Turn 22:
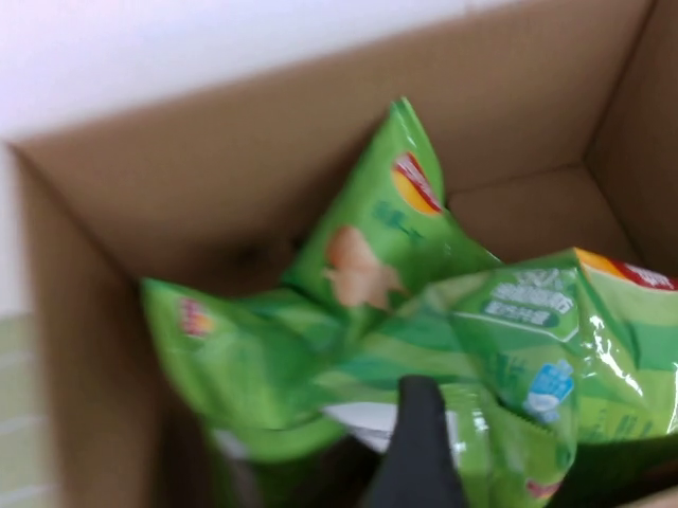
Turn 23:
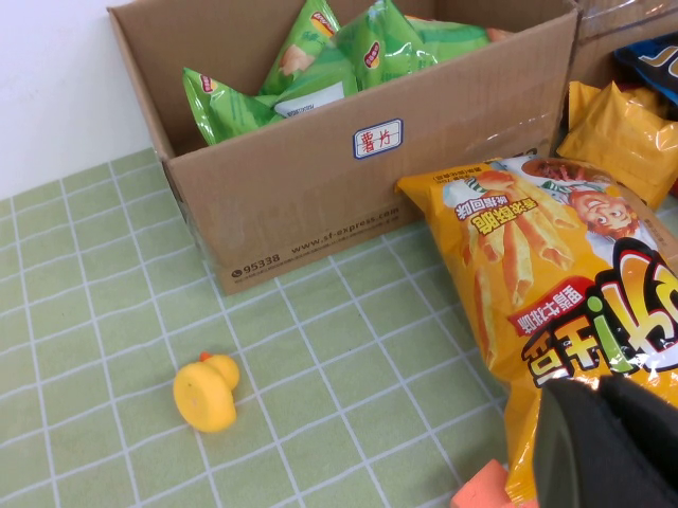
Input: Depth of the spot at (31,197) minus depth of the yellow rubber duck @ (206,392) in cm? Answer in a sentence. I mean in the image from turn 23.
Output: The spot at (31,197) is more remote from the camera than the yellow rubber duck @ (206,392) by 19.7 cm.
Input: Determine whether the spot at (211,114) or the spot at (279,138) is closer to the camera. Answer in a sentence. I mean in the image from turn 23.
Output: Between the spot at (211,114) and the spot at (279,138), the lens is nearest to the spot at (279,138).
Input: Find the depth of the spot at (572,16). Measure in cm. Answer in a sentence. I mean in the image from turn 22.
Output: By my estimate, the spot at (572,16) is 29.1 cm from the camera.
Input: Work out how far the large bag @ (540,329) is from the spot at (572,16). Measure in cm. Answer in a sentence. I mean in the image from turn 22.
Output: The distance of the large bag @ (540,329) from the spot at (572,16) is about 16.2 cm.
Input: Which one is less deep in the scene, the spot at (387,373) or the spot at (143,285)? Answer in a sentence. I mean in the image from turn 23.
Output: Of the spot at (387,373) and the spot at (143,285), nearest the camera position is the spot at (387,373).
